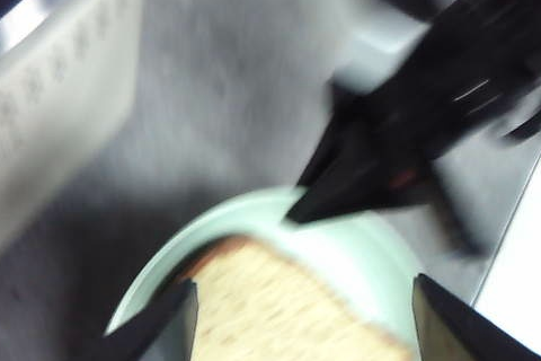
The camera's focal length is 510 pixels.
Name the horizontal side of the gripper, as seen in the picture, where the toaster at (29, 122) is. Left
To head to the bread at (287, 349), should the toaster at (29, 122) move down or up in the image? Down
The toaster at (29, 122) is the target. Which way does the bread at (287, 349) have to move in the image to reach it, right or left? Left
